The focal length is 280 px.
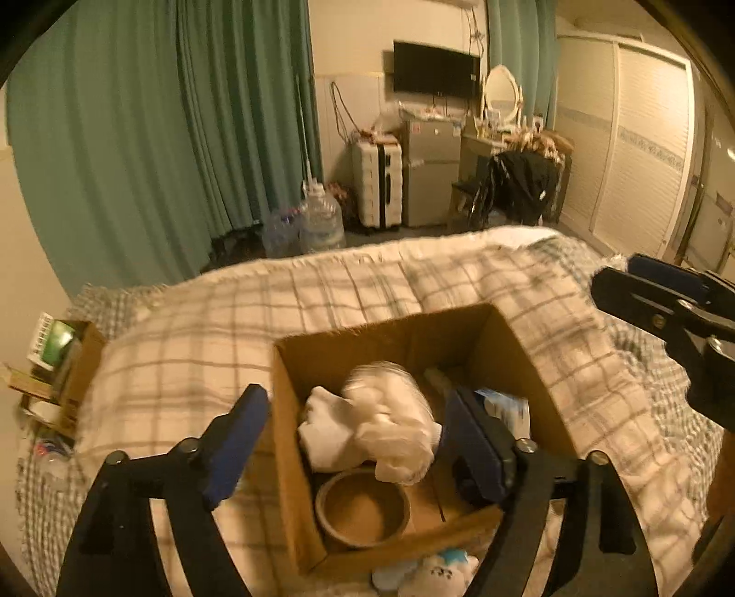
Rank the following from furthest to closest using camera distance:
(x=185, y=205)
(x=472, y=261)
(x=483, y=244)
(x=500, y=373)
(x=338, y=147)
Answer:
1. (x=338, y=147)
2. (x=185, y=205)
3. (x=483, y=244)
4. (x=472, y=261)
5. (x=500, y=373)

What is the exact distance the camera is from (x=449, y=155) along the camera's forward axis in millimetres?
1659

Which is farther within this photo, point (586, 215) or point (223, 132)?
point (586, 215)

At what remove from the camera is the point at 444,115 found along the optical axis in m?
1.680

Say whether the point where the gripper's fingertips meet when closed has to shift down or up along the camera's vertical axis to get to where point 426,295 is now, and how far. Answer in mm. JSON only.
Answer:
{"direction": "up", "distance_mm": 63}

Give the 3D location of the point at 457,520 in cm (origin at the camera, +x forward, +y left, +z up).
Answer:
(20.4, -9.5, -19.6)

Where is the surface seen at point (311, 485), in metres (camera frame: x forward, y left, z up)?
(0.220, 0.042, -0.155)

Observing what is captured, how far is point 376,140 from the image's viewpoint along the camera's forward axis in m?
1.549

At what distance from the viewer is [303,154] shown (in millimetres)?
1884

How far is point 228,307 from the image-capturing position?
1.185ft

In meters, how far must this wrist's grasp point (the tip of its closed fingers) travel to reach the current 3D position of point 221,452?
0.073

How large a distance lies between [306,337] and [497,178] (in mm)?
1350

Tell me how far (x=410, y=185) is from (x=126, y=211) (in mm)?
1679

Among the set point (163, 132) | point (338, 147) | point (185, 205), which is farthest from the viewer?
point (338, 147)

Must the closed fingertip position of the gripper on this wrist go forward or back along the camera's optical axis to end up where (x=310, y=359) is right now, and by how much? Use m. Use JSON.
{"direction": "forward", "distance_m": 0.122}

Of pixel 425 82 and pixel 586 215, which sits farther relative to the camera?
pixel 586 215

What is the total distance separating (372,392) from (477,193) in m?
1.351

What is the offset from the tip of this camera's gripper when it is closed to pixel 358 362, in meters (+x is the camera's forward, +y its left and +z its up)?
(0.144, -0.001, -0.012)

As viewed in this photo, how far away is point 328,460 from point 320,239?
151.4 cm

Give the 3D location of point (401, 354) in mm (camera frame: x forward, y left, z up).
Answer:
(284, -45, -40)

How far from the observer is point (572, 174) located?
5.830ft

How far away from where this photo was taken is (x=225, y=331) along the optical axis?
324mm

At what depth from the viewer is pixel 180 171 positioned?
53.87 inches

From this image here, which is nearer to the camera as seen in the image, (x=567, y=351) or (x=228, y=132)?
(x=567, y=351)

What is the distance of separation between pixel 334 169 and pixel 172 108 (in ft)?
4.316

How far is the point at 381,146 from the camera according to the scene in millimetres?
1519

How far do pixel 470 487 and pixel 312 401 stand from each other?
177 millimetres
